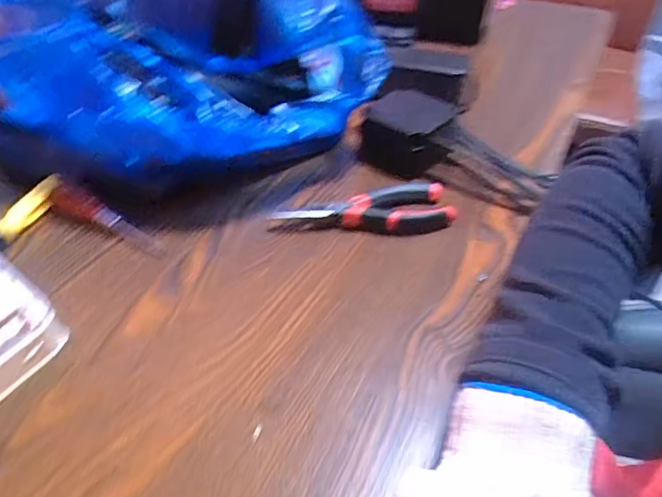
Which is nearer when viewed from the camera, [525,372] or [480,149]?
[525,372]

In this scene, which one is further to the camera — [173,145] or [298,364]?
[173,145]

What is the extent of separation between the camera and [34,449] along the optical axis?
0.304 m

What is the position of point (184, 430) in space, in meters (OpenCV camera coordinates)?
(-0.091, 0.113, 0.312)

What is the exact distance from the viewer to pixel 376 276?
0.404 meters

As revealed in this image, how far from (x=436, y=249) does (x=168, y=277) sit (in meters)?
0.223

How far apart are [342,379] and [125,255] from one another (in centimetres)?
22.2

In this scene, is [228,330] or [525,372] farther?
[228,330]

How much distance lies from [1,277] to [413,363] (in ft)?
0.998

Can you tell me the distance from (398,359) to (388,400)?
1.29 inches

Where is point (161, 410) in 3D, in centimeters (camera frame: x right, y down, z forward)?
(-10.8, 10.4, 32.3)

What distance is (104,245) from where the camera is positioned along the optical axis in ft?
1.444

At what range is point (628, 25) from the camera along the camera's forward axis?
114.9cm

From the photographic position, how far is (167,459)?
0.298 meters

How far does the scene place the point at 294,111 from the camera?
0.445 meters

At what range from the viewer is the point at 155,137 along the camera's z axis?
1.427ft

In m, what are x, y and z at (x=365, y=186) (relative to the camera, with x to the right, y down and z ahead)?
(0.034, -0.061, 0.497)

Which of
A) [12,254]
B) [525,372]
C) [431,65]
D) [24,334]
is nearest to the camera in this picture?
[525,372]

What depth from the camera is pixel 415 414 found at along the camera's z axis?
0.319 m

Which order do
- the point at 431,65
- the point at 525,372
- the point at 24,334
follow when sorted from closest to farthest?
the point at 525,372 → the point at 24,334 → the point at 431,65

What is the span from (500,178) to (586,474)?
30.4 centimetres

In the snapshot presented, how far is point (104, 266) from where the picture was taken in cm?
42.7

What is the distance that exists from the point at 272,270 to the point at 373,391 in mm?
134
